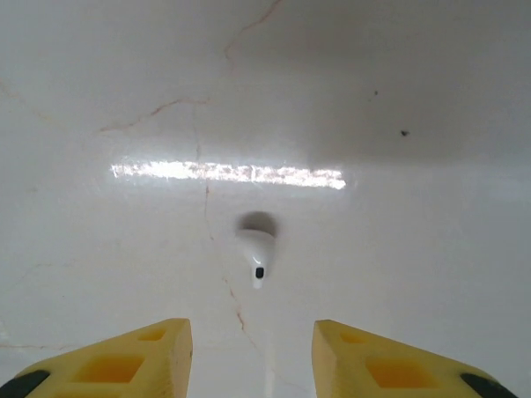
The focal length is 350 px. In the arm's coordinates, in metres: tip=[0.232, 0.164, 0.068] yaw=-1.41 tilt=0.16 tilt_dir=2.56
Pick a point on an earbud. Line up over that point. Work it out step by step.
Earbud: at (255, 242)
Going straight down, the gripper lands at: (266, 222)
Gap right in the picture ≈ -0.004 m
Gap up in the picture ≈ -0.008 m
Picture right, in the arm's axes = (cos(yaw), sin(yaw)) = (cos(-1.41), sin(-1.41)) = (0.160, -0.987)
Picture up, in the arm's axes = (-sin(yaw), cos(yaw)) = (0.987, 0.160)
Move = gap right * picture right + gap up * picture up = -0.004 * (0.160, -0.987) + (-0.008) * (0.987, 0.160) = (-0.009, 0.003) m
Goal = tip + move = (0.232, 0.164) + (-0.009, 0.003) = (0.223, 0.167) m
Distance to move = sqrt((-0.009)^2 + 0.003^2) = 0.009 m
Lined up already (within 0.02 m)? 0.009 < 0.02, so yes
